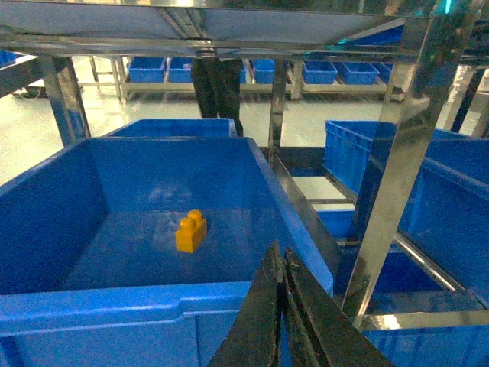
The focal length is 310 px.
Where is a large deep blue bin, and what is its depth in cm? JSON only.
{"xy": [151, 128], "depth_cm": 105.6}
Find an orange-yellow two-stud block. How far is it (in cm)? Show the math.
Pixel: (192, 231)
Endpoints: (185, 251), (199, 210)
Span in the image = √((199 - 185)² + (251 - 210)²) = 43 px
True span ≈ 7.6 cm
Distance = focal length · true span / span in the image = 310 · 7.6 / 43 = 54.8 cm
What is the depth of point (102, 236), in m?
0.59
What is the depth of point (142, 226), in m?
0.63
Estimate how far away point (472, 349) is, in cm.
77.8
